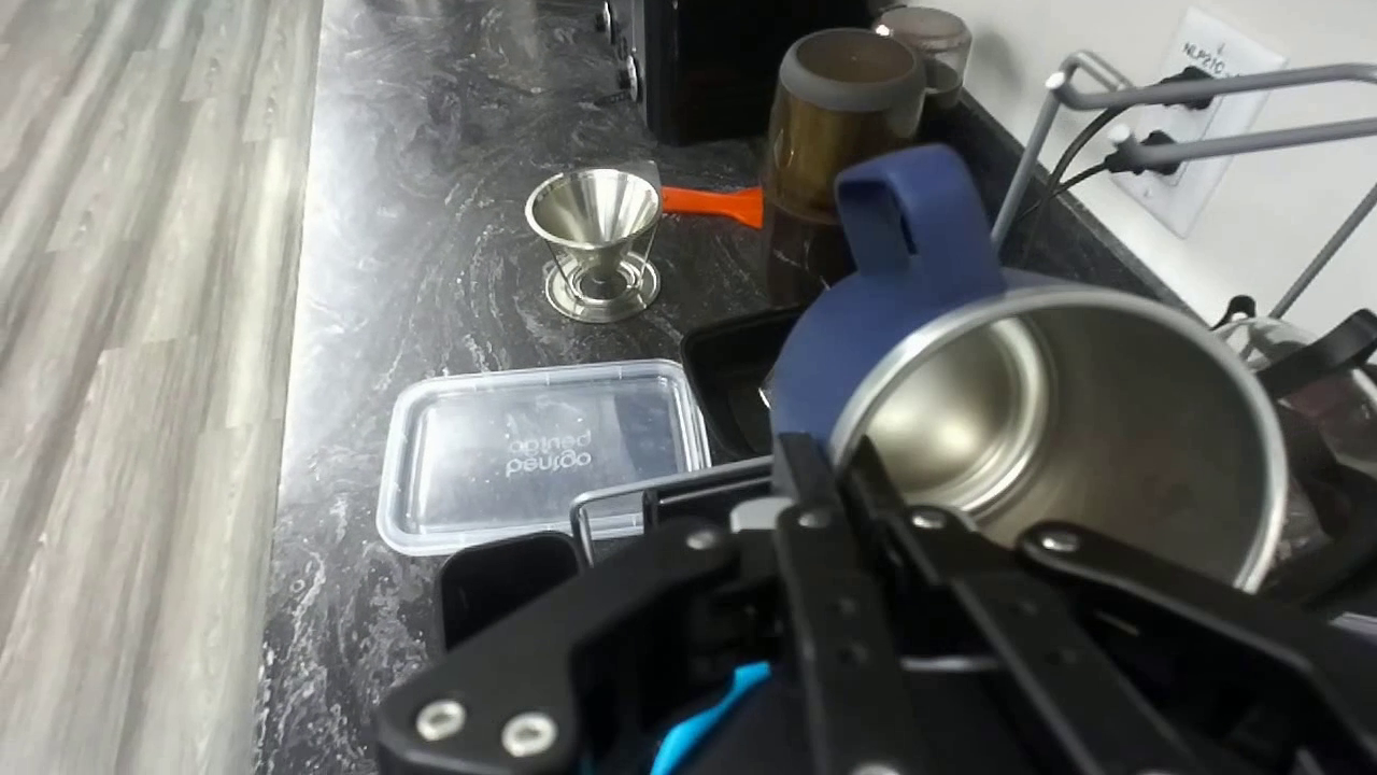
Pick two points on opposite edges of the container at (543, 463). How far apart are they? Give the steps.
Real span ≈ 22.2 cm
Edges: (380, 476), (702, 423)
Span in the image = sqrt((702 - 380)^2 + (476 - 423)^2) = 326 px
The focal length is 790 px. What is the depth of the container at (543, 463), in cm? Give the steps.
Distance from the camera = focal length * real span / span in the image = 790 * 22.2 / 326 = 53.8 cm
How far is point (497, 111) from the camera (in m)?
0.877
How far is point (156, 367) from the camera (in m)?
1.854
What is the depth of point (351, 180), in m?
0.792
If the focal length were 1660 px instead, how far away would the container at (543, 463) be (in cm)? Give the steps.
Distance from the camera = focal length * real span / span in the image = 1660 * 22.2 / 326 = 113.0 cm
